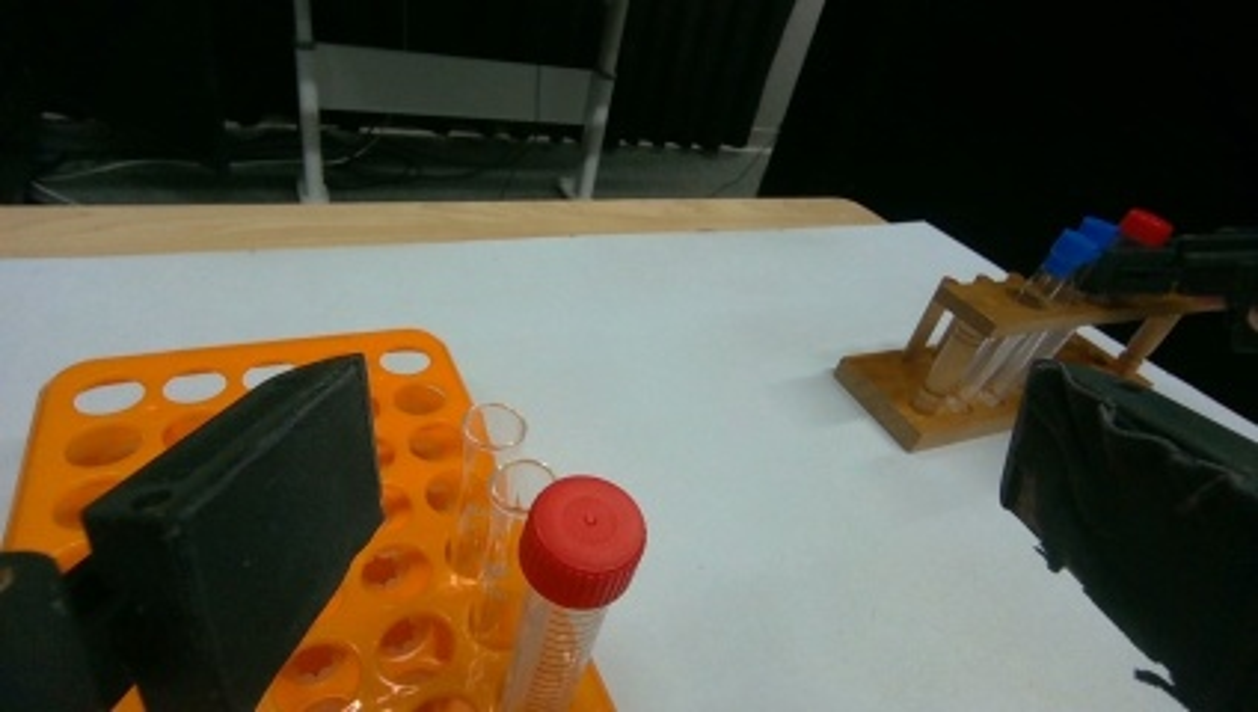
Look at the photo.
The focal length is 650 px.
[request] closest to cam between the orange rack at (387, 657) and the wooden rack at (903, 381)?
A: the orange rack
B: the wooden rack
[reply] A: the orange rack
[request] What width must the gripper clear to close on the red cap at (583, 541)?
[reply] 19 mm
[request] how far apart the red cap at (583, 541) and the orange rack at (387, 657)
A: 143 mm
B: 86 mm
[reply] B: 86 mm
